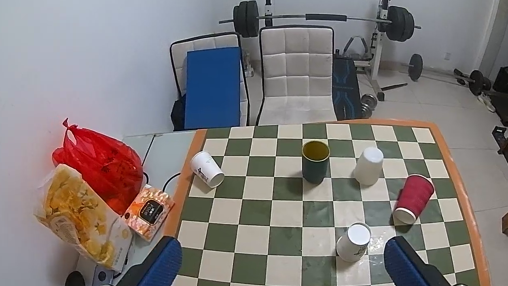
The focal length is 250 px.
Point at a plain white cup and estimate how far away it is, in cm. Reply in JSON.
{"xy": [202, 163], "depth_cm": 67.7}
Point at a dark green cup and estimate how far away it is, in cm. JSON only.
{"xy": [314, 150], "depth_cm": 65.8}
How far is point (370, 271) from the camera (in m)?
0.529
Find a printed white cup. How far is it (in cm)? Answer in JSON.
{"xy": [352, 244], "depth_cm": 49.6}
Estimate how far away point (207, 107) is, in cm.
125.3
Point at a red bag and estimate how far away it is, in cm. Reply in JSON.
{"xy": [112, 169], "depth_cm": 59.6}
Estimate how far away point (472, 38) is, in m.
2.030
